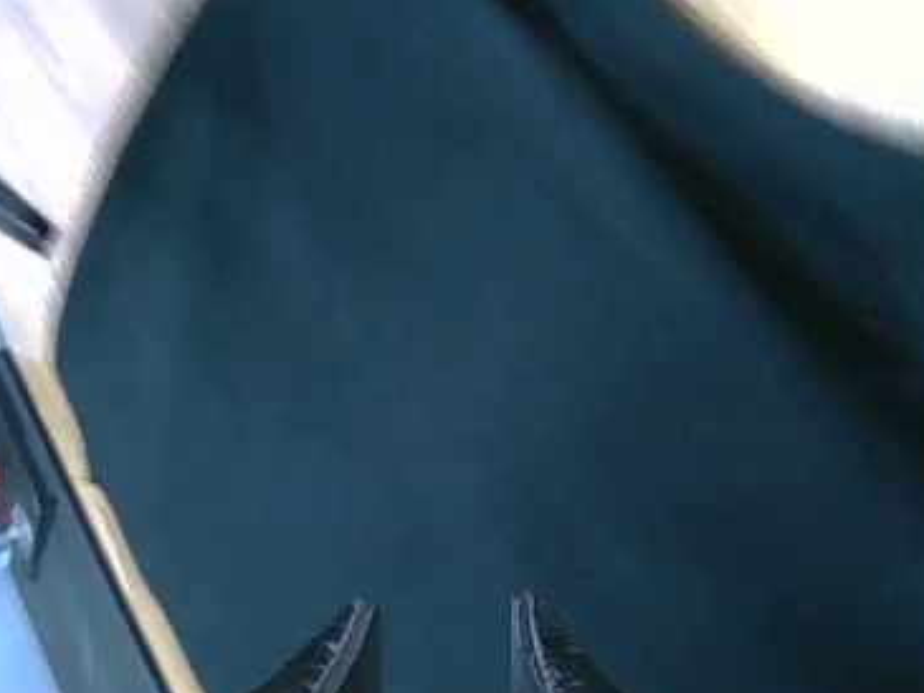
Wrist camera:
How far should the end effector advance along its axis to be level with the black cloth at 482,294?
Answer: 9.7 cm.
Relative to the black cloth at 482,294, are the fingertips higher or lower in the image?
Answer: Lower.
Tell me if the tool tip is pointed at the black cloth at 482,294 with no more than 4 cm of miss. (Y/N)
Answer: Y.
